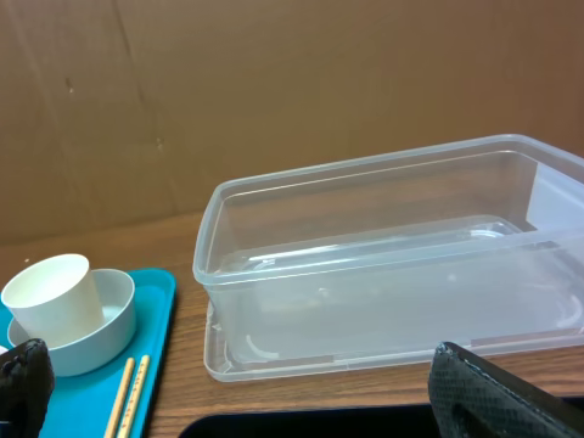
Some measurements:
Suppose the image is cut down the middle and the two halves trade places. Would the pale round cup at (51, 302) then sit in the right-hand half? yes
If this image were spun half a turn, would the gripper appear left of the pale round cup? yes
